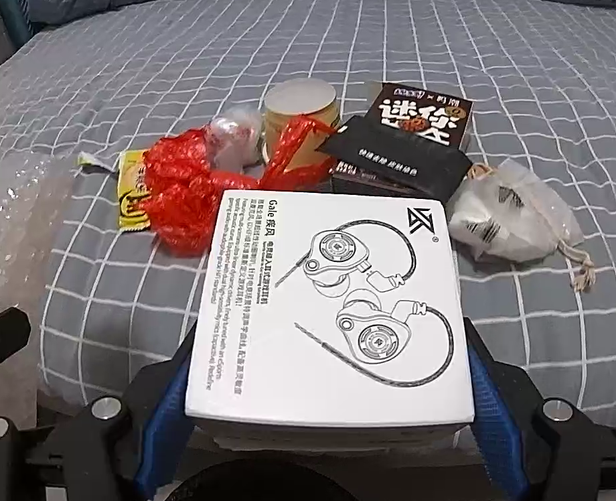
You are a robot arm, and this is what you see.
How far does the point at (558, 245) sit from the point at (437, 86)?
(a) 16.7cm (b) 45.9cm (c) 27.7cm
c
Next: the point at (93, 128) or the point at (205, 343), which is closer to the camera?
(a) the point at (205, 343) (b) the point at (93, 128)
a
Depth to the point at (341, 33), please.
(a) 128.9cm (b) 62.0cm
b
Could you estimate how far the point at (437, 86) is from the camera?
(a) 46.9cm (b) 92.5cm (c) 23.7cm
a
